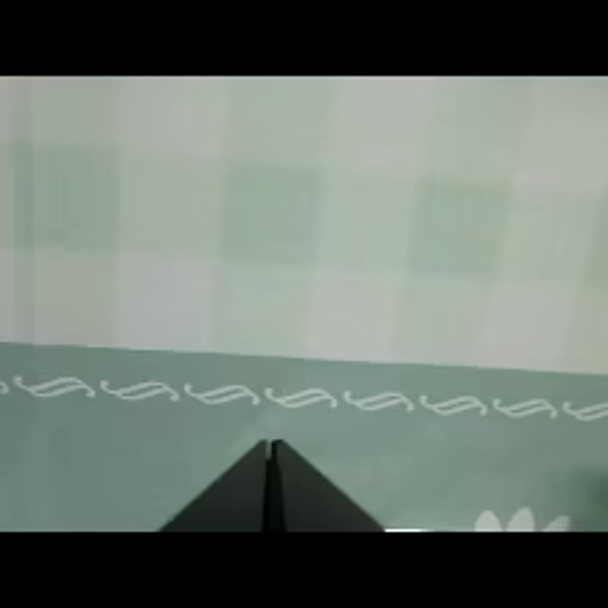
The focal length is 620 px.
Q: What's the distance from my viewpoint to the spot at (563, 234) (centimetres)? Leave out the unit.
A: 27.7
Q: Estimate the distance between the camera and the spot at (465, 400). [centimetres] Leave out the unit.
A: 29.8
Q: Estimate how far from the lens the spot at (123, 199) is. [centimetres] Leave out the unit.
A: 25.3
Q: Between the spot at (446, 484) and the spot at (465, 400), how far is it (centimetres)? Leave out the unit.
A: 4.5
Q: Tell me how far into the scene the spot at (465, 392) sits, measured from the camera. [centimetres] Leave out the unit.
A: 29.6
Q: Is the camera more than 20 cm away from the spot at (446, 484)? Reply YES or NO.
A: YES.
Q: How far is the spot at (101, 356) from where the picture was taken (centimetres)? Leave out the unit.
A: 27.2
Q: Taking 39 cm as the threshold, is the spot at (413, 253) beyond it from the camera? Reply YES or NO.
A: NO.
